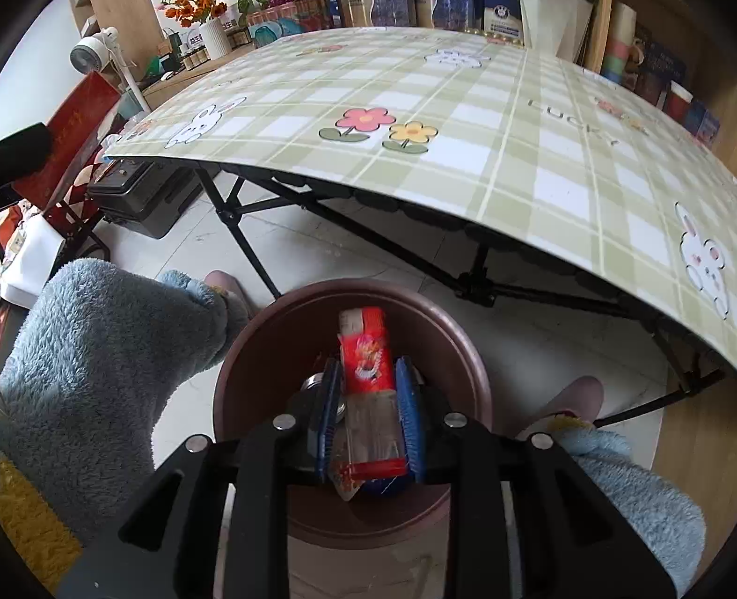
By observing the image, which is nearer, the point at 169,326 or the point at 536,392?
the point at 169,326

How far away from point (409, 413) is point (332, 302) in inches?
9.01

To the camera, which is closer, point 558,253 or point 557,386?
point 558,253

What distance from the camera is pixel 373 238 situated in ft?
1.007

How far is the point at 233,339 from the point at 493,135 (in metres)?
0.522

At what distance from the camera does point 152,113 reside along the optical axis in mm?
345

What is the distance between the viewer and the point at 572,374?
535 mm

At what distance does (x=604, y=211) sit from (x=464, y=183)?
0.088m

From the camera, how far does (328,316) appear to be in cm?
33.0

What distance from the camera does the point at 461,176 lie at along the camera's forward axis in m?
0.137

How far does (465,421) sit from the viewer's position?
0.075m

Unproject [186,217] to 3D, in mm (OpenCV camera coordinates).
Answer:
(-703, -314, 923)

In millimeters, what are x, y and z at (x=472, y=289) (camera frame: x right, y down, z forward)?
(116, -11, 309)

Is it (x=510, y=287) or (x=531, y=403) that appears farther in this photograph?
(x=531, y=403)

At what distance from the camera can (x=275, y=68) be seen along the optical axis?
0.301 metres

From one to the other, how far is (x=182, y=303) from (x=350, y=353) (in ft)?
1.122

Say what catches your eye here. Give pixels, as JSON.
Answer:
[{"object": "red-and-clear snack wrapper", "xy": [368, 353]}]

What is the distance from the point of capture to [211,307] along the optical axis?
1.421 feet
